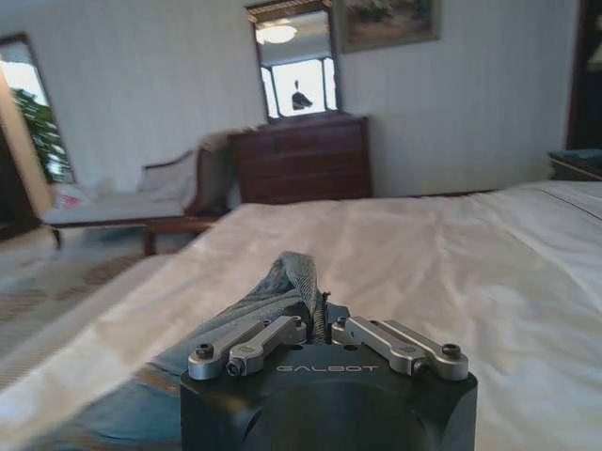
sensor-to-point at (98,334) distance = 0.78 m
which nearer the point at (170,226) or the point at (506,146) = The point at (170,226)
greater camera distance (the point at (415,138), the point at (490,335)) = The point at (415,138)
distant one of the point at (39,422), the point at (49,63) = The point at (49,63)
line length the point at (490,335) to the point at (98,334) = 0.77 m
